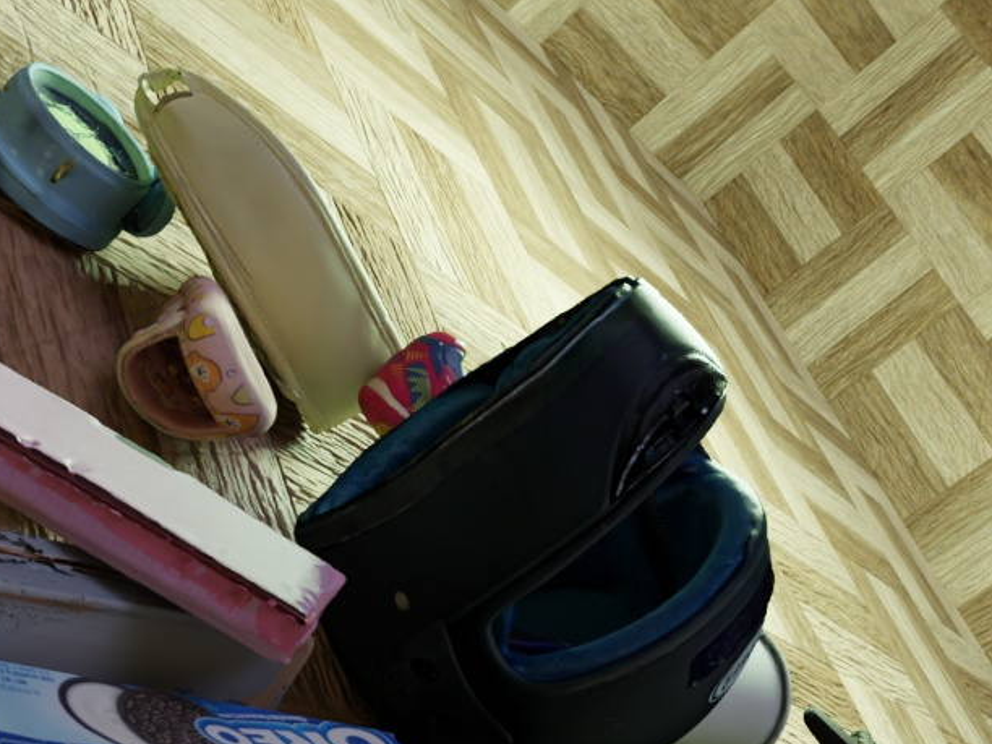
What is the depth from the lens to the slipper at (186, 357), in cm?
88.4
